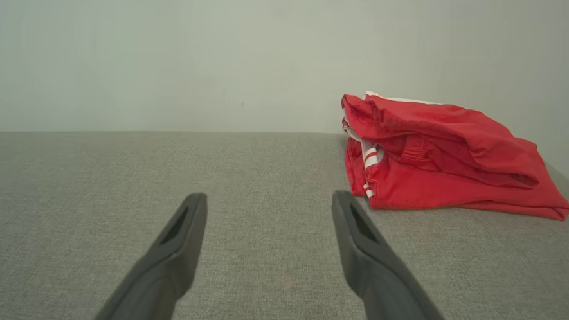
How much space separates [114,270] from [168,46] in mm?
433

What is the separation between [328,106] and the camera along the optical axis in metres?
0.58

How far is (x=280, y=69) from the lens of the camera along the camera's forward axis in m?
0.56

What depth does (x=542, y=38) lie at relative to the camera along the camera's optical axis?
518 mm

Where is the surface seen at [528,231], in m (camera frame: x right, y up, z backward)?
(0.206, -0.061, -0.265)

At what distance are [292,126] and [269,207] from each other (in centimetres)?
34.1

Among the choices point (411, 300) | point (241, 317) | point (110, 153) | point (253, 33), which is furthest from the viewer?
point (253, 33)

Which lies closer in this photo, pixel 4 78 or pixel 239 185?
pixel 239 185

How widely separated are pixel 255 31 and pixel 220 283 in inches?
17.17

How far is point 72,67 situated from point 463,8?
26.53 inches

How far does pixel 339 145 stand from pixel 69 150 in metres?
0.33

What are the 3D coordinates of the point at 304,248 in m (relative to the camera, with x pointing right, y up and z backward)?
(0.015, -0.068, -0.241)

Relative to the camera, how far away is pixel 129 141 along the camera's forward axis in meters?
0.41

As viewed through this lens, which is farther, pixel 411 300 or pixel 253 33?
pixel 253 33

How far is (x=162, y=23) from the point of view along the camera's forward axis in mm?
530

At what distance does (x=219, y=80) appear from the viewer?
56.9 centimetres

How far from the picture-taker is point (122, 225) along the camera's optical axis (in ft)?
0.85

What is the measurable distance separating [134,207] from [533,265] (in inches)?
12.74

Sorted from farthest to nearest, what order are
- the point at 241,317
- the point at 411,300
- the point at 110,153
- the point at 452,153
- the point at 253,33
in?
the point at 253,33 > the point at 110,153 > the point at 452,153 > the point at 241,317 > the point at 411,300

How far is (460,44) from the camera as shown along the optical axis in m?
0.53

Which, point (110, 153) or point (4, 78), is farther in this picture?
point (4, 78)

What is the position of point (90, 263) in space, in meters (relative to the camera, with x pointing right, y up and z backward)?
(-0.140, -0.075, -0.224)

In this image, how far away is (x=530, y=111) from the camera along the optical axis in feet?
1.87
